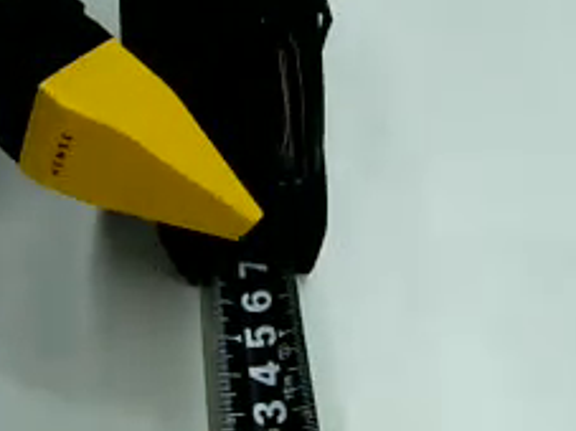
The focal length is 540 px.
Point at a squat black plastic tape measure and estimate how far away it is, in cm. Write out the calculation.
Position in the image: (265, 417)
Opposite edges: (213, 411), (313, 395)
Span in pixels = √((313 − 213)² + (411 − 395)²) = 101 px
Real span ≈ 2.3 cm
Distance from the camera = focal length × real span / span in pixels = 540 × 2.3 / 101 = 12.3 cm
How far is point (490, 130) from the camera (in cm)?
18.6
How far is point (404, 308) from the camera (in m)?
0.15
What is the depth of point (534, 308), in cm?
15.2
